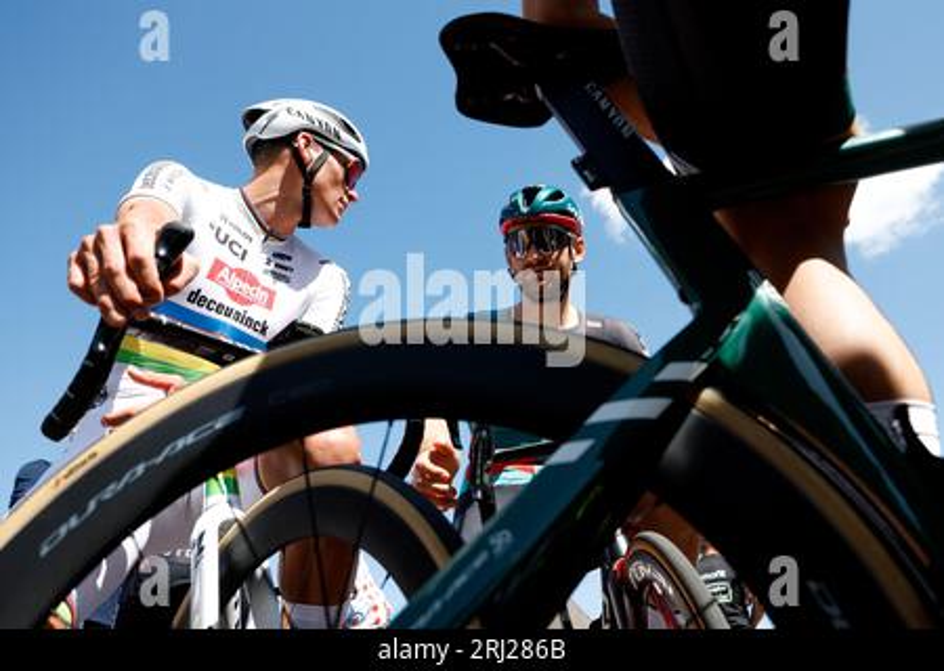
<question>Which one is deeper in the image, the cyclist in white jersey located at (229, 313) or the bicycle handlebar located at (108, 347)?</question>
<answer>The cyclist in white jersey</answer>
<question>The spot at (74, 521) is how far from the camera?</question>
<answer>Around 167.1 cm</answer>
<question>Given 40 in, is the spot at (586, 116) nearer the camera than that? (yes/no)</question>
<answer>No</answer>
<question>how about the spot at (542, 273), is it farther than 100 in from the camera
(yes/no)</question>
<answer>Yes</answer>
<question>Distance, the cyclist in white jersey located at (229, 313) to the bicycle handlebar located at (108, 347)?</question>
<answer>Around 110.8 cm</answer>
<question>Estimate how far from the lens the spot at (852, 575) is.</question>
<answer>Around 153.6 cm</answer>
